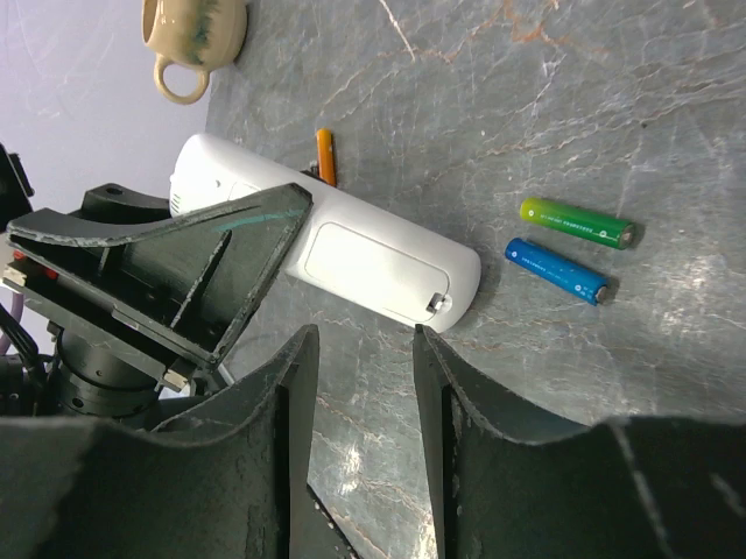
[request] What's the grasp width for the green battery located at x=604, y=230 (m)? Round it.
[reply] 0.01
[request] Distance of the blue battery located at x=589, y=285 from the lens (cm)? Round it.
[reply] 16
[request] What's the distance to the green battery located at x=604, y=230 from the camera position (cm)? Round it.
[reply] 16
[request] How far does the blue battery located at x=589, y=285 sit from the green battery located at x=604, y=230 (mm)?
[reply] 20
